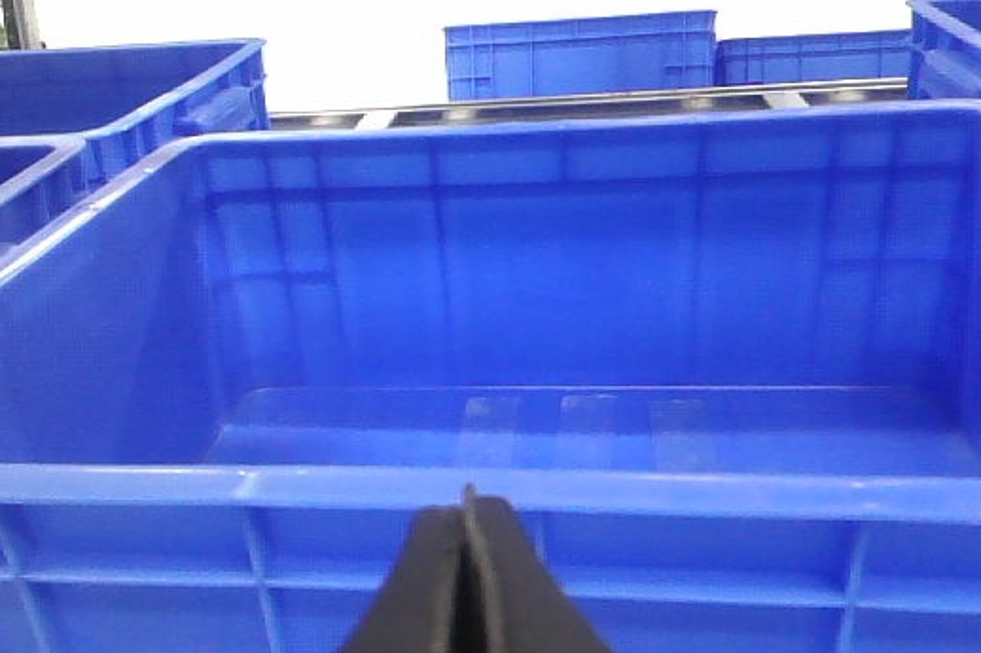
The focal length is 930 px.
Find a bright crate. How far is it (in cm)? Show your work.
Location: (646, 50)
Edges: (447, 63), (715, 47)
Size in pixels = √((715 − 447)² + (63 − 47)²) = 268 px
Physical size ≈ 42.2 cm
Depth = focal length × physical size ÷ size in pixels = 930 × 42.2 ÷ 268 = 146.4 cm
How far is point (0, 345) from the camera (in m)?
0.344
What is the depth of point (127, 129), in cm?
56.7
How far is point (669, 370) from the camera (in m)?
0.536
